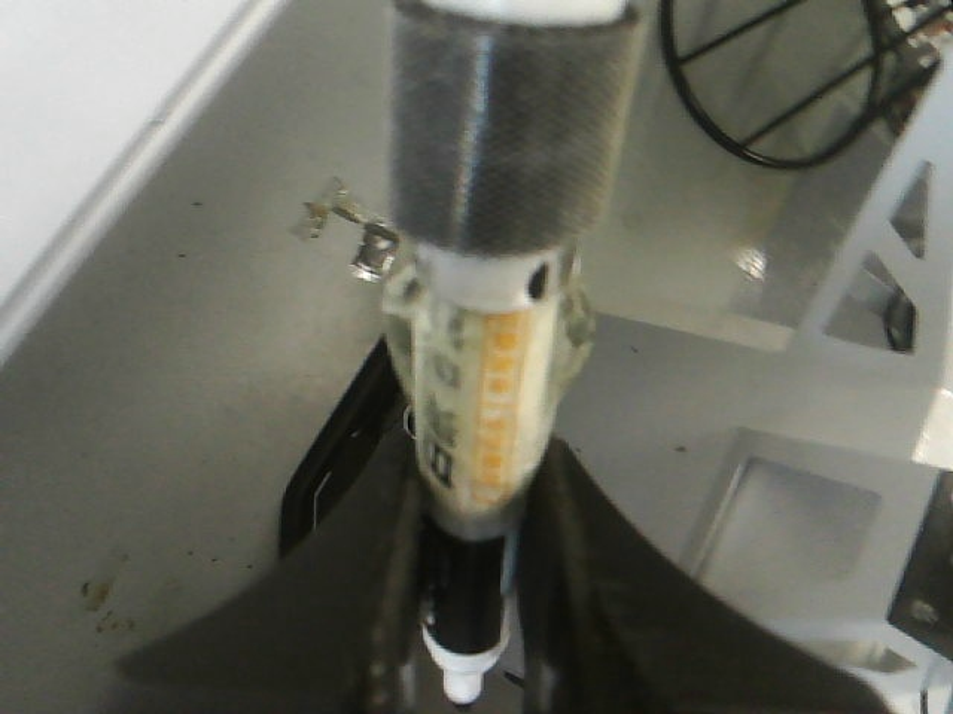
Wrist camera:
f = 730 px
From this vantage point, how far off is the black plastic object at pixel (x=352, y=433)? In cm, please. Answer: 88.4
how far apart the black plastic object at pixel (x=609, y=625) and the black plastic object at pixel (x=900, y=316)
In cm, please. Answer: 47.7
